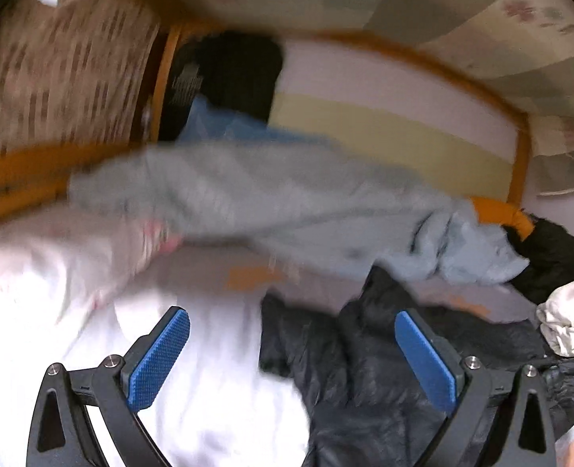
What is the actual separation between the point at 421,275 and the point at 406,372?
0.443m

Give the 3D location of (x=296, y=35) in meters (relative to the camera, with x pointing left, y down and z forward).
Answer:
(-0.041, -0.905, 0.848)

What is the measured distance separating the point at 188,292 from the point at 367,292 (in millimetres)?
320

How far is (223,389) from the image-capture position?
0.246 meters

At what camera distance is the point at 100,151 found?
0.654 meters

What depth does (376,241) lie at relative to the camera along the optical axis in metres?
0.665

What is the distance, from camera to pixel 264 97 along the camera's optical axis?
0.932 m

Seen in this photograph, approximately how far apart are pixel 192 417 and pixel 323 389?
155mm

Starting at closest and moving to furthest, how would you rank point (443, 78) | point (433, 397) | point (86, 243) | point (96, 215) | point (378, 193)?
point (433, 397) < point (86, 243) < point (96, 215) < point (378, 193) < point (443, 78)

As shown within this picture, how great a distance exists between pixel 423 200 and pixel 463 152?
62.4 centimetres

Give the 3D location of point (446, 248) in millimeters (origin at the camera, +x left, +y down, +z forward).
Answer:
(-558, 50, 727)

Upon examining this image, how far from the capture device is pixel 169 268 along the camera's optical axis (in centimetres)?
49.7

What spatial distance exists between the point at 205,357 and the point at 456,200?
1023 millimetres

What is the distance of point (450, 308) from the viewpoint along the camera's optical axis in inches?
16.42

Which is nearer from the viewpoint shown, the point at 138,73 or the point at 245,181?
the point at 245,181

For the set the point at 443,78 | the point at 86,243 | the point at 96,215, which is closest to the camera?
the point at 86,243

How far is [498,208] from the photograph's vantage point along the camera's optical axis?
0.888 metres

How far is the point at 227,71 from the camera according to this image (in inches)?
34.16

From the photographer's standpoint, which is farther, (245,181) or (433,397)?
(245,181)

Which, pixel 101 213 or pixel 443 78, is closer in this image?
pixel 101 213

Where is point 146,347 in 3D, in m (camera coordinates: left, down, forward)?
(0.053, 0.042, 0.073)

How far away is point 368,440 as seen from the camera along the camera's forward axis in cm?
15.3

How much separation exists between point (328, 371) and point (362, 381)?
0.153ft
